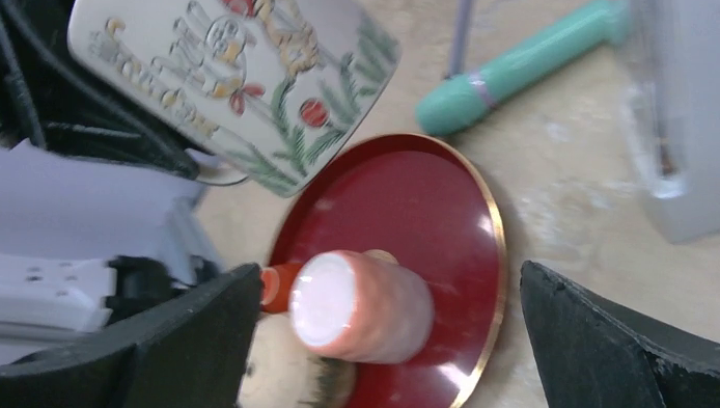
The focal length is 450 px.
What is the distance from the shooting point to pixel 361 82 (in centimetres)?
19.4

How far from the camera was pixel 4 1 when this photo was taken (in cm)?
20.4

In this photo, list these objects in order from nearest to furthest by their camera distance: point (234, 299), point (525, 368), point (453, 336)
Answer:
point (234, 299), point (525, 368), point (453, 336)

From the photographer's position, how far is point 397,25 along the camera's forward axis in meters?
0.55

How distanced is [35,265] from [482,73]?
18.10 inches

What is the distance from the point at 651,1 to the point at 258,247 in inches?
20.73

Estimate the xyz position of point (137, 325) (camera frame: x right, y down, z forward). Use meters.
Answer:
(-0.046, 0.025, 0.095)

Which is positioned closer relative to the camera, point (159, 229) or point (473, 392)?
point (473, 392)

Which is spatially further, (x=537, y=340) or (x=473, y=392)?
(x=473, y=392)

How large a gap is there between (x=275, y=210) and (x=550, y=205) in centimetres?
36.9

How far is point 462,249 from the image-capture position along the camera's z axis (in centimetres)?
38.0

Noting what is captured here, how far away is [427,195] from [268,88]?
26.5 cm

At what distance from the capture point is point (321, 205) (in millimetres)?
527

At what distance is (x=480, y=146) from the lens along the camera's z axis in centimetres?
40.7

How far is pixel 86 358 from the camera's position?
0.242 feet

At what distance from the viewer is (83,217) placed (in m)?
0.74

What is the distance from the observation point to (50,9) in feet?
0.69

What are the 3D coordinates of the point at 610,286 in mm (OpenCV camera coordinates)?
(171, 56, 293)

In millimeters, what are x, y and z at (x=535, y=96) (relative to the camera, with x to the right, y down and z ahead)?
(153, -94, 383)

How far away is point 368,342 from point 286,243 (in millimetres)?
224

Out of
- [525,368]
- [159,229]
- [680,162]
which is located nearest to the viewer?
[680,162]

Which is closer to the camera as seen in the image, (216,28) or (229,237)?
(216,28)

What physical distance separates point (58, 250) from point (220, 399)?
769mm
